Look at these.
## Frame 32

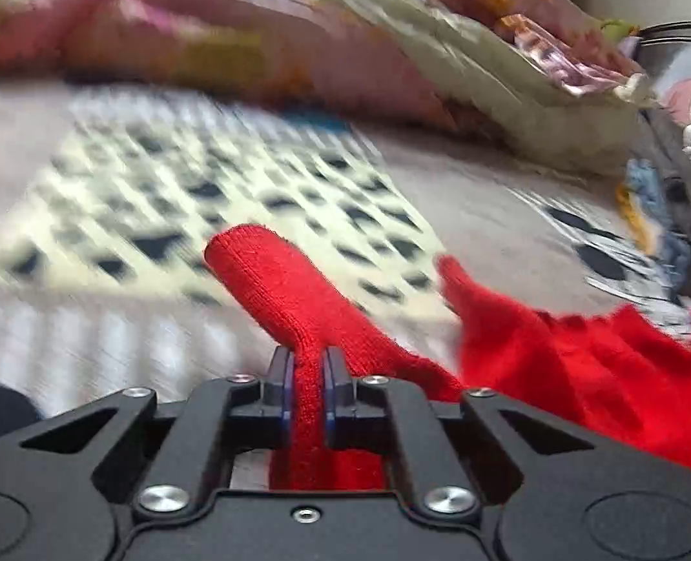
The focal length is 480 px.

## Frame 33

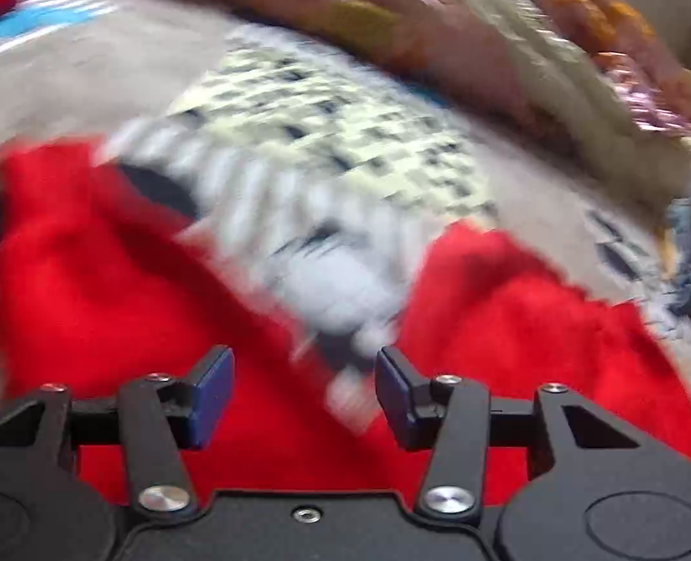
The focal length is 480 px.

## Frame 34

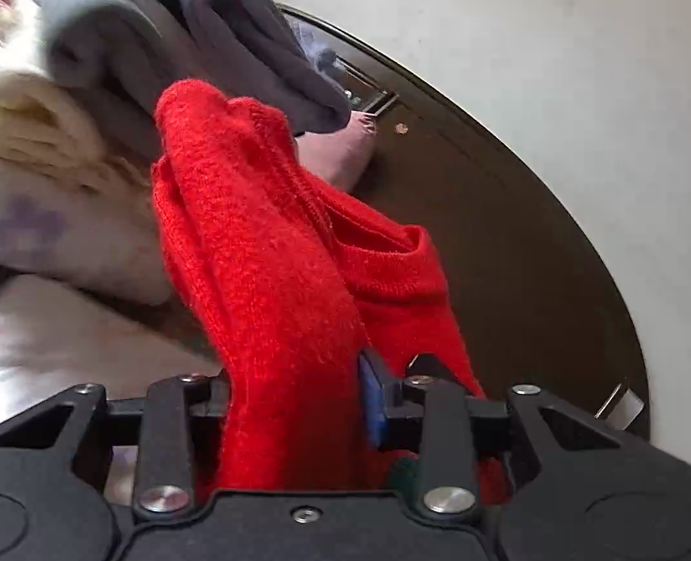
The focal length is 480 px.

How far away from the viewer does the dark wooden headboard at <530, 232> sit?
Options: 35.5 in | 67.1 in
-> 35.5 in
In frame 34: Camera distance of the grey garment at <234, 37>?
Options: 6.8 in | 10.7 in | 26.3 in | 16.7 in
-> 10.7 in
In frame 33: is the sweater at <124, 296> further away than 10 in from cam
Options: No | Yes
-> No
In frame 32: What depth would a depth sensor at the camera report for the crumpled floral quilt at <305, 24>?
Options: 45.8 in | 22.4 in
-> 22.4 in
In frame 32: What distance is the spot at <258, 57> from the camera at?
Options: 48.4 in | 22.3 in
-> 22.3 in
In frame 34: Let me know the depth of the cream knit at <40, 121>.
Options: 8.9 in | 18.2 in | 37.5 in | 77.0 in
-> 8.9 in
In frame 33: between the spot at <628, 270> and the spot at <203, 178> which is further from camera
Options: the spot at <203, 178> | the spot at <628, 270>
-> the spot at <628, 270>
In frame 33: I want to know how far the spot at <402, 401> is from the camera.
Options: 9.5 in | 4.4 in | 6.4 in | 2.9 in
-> 4.4 in
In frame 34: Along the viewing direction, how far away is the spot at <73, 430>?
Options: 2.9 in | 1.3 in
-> 2.9 in
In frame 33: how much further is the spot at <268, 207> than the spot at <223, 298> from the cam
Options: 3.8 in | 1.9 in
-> 3.8 in
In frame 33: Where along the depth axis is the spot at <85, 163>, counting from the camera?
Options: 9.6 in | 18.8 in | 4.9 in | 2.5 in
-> 9.6 in
